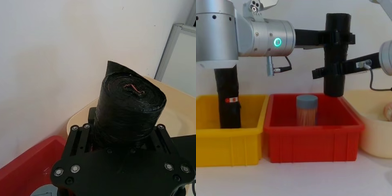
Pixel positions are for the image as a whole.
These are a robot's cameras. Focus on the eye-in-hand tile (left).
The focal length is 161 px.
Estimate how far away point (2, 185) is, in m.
0.23
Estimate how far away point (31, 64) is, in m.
0.20
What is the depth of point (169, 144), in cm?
13.3
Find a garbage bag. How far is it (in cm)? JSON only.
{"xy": [127, 106], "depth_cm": 10.7}
